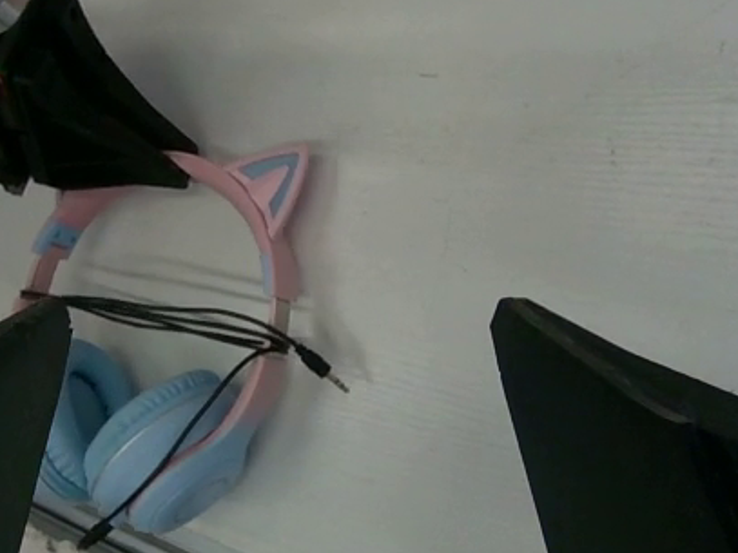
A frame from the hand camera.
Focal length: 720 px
| end effector tip to the earcups at (153, 443) distance (centimeters) | 22.6 |
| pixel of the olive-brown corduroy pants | Not in this picture |
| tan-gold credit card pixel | Can't see any tan-gold credit card |
